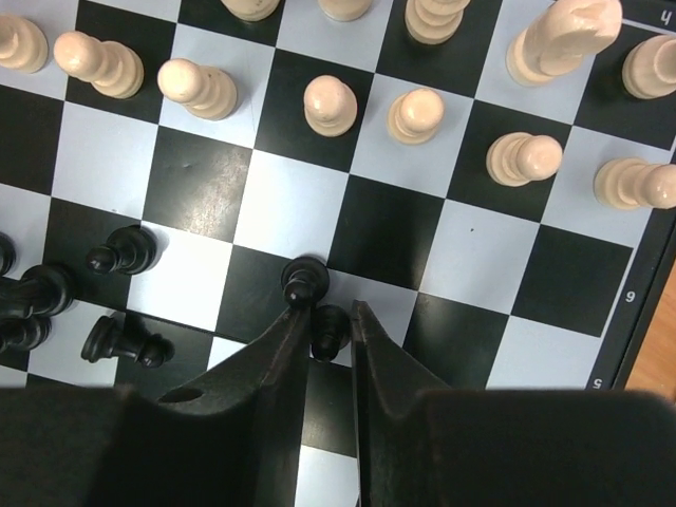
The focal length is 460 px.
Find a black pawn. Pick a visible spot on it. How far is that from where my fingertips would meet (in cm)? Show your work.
Where the fingertips would meet: pixel (330, 310), depth ≈ 14.9 cm
Black pawn: pixel (124, 256), depth ≈ 14.2 cm
Forward = object depth - fingertip depth = 14.2 - 14.9 = -0.7 cm
Right of the fingertips ≈ -6.4 cm
Down from the fingertips ≈ -1.8 cm
Distance = √(forward² + right² + down²) = √((-0.7)² + (-6.4)² + (-1.8)²) = 6.7 cm
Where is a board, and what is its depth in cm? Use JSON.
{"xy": [509, 277], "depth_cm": 14.9}
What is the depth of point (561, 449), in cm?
3.1
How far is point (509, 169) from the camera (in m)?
0.132
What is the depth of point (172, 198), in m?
0.149
